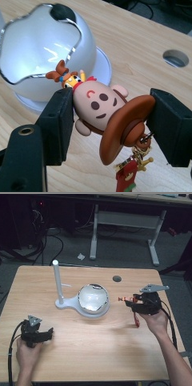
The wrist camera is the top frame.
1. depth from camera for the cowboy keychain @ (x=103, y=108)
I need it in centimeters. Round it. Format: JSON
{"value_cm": 10}
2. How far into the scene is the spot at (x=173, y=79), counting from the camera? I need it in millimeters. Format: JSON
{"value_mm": 304}
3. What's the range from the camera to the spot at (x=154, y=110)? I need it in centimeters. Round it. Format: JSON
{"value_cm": 10}
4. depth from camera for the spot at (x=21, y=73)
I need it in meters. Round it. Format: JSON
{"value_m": 0.26}
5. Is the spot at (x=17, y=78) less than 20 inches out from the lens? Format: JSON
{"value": true}
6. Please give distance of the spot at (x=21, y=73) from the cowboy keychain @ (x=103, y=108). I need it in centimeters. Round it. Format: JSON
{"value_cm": 20}
